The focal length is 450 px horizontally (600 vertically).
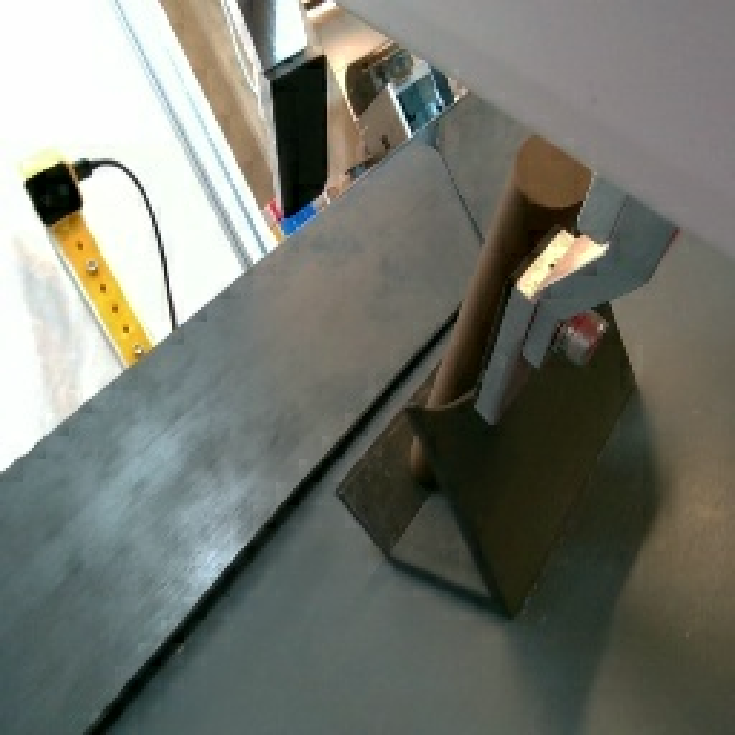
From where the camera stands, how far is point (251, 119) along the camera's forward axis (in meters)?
3.167

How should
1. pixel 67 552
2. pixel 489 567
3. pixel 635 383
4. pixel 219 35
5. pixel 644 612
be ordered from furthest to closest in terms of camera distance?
1. pixel 219 35
2. pixel 67 552
3. pixel 635 383
4. pixel 489 567
5. pixel 644 612

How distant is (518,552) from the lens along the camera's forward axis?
174 mm

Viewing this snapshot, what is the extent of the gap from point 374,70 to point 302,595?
3067 millimetres

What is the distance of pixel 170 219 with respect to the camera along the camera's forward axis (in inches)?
21.65

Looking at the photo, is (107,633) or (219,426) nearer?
(107,633)

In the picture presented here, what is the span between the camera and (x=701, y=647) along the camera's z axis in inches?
4.96

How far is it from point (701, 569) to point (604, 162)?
0.124 m

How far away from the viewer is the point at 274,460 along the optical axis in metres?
0.381

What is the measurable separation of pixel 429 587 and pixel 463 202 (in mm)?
432

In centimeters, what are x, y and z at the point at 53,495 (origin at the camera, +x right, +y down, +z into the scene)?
(-25.3, 7.7, 36.8)

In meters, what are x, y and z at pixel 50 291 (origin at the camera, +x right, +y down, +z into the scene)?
(-0.343, -0.066, 0.495)

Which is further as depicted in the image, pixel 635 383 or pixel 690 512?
pixel 635 383

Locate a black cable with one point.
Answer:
[153,216]

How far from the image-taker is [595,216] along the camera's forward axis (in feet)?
0.311

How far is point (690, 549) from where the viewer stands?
148 millimetres

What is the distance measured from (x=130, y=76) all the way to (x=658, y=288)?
572 millimetres

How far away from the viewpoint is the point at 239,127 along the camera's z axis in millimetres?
3399
